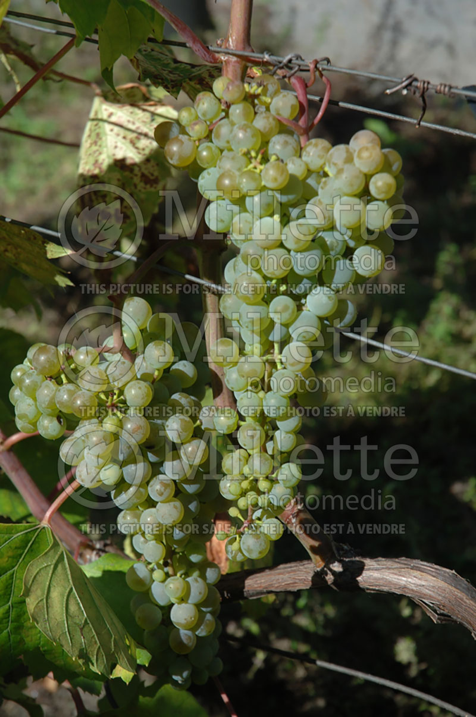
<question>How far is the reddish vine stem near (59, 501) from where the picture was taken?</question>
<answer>483 mm.</answer>
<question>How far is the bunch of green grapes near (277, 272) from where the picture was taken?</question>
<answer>424 mm.</answer>
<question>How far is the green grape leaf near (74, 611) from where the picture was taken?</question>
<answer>454 mm.</answer>
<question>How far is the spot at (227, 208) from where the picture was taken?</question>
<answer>432 mm.</answer>
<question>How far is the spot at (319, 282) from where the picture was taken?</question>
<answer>439 mm.</answer>
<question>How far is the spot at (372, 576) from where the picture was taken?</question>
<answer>495 mm.</answer>
